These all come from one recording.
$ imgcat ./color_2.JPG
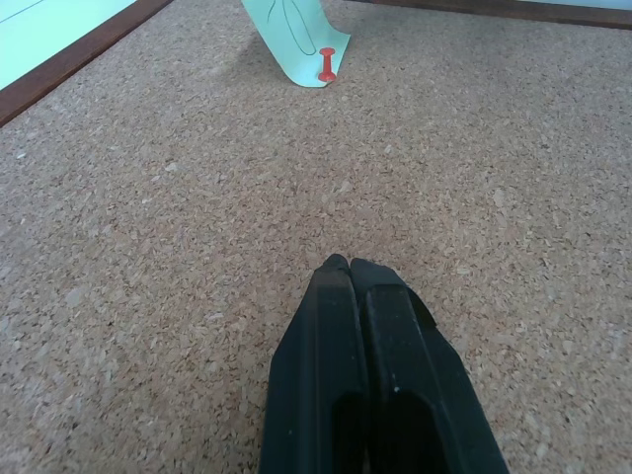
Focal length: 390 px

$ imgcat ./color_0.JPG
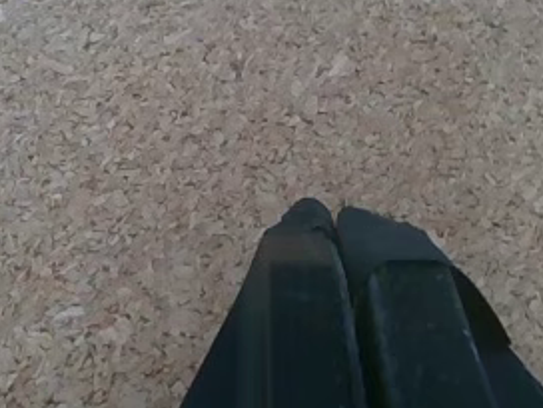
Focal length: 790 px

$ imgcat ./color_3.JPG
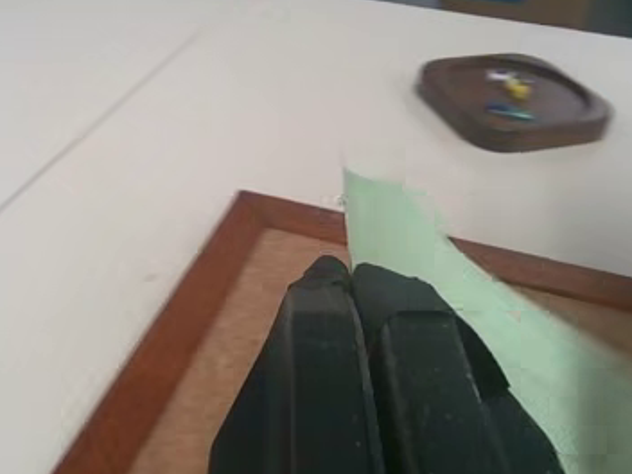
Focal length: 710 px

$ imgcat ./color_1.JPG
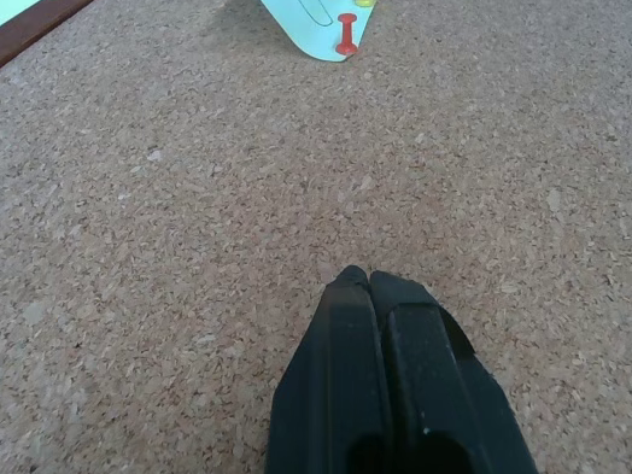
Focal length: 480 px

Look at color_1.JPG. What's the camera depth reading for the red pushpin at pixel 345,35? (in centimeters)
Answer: It's about 17.3 cm away.
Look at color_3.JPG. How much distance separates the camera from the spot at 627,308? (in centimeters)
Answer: 25.9 cm from the camera.
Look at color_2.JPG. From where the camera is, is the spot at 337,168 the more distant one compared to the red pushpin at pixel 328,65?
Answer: Nope
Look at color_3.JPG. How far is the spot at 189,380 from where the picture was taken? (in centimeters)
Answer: Depth: 21.9 cm.
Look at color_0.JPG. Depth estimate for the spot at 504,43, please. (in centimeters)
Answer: I'd say 13.6 cm.
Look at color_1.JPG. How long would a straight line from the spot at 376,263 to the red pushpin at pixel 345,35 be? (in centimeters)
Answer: They're about 9.8 cm apart.
